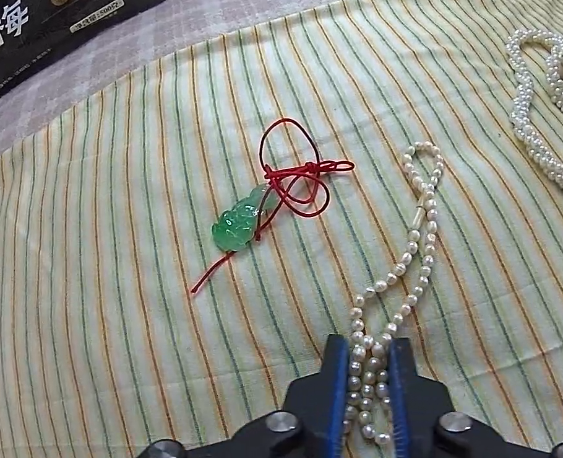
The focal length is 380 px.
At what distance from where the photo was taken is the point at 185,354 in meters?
0.124

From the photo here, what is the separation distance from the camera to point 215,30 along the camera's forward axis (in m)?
0.214

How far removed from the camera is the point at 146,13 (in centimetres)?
25.0

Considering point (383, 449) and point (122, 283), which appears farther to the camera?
point (122, 283)

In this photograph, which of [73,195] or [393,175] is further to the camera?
[73,195]

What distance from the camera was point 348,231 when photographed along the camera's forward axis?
0.136m

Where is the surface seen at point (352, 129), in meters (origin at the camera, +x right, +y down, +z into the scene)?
(0.029, -0.043, 0.157)

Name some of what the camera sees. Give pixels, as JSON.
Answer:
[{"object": "thin pearl strand", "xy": [423, 233]}]

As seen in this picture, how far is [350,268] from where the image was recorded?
129mm

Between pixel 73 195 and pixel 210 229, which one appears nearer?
pixel 210 229

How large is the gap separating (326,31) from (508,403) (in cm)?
20.1

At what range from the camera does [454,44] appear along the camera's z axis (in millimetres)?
178

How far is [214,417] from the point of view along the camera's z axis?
113 millimetres

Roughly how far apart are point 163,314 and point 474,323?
10.9 centimetres

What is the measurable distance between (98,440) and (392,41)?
228mm

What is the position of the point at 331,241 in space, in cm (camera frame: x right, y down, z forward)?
(1.8, 0.4, 13.5)

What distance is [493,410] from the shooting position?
98mm

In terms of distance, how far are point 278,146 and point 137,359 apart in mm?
100
